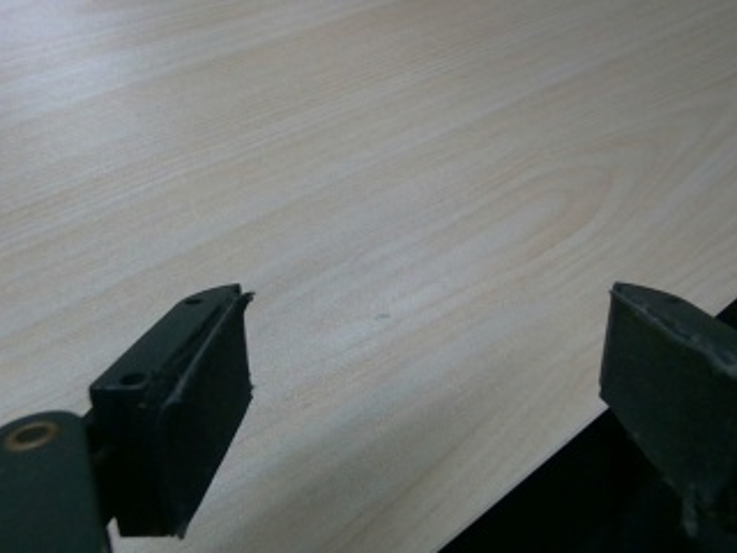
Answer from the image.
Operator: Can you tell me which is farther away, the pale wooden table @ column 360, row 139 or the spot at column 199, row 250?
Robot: pale wooden table @ column 360, row 139
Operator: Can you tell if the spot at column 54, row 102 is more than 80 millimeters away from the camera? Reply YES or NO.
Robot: YES
